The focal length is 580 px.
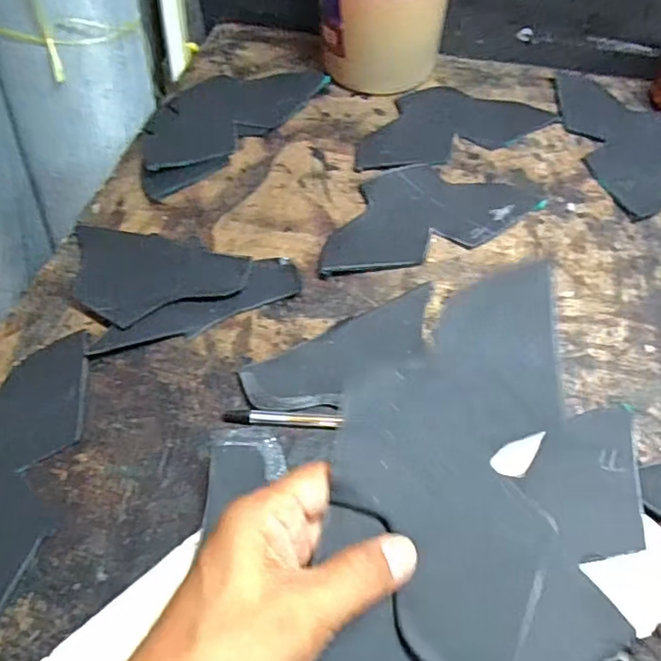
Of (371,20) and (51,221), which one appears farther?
(51,221)

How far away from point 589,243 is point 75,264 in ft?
1.270

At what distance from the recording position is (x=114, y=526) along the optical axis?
32.9 cm

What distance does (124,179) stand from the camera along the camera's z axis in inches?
19.27

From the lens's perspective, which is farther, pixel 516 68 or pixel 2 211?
pixel 516 68

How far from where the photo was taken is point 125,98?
49.1 cm

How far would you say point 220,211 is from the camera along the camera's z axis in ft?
1.517

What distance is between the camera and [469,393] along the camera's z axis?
10.11 inches

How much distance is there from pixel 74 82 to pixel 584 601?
1.633ft

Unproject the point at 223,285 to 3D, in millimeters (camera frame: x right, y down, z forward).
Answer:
(-76, -32, 415)

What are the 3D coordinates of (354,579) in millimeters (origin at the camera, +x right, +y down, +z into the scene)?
(9, 89, 209)

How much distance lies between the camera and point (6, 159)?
1.637 ft

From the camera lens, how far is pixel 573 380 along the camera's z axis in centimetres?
37.7

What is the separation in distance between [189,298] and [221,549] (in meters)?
0.231

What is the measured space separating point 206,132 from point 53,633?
39.2 cm

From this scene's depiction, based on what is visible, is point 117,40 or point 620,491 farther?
point 117,40

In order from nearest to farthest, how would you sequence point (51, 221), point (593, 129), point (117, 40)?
point (117, 40) → point (593, 129) → point (51, 221)

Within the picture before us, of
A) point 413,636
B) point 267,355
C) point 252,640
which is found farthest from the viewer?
point 267,355

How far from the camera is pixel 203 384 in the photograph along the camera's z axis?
0.378 metres

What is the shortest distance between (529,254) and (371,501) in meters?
0.268

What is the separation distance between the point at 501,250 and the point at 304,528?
28.2 centimetres

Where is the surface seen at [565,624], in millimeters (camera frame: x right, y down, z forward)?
(112, 140, 277)

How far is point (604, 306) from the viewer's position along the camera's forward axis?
0.408 meters
